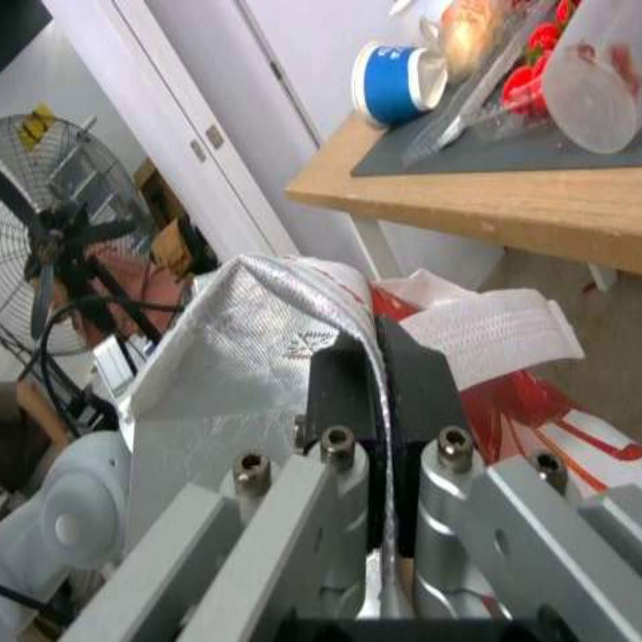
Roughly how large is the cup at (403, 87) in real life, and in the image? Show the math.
Physical size: about 12.2 cm
Opposite edges: (352, 81), (442, 93)
Size in the image = sqrt((442 - 352)^2 + (93 - 81)^2) = 91 px
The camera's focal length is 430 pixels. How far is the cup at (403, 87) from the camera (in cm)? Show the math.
Distance = focal length * physical size / size in the image = 430 * 12.2 / 91 = 57.6 cm
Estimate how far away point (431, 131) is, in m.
0.469
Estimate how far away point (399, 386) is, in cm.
10.8
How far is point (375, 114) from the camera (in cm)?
58.5
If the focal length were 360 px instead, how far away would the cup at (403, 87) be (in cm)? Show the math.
Distance = focal length * physical size / size in the image = 360 * 12.2 / 91 = 48.3 cm
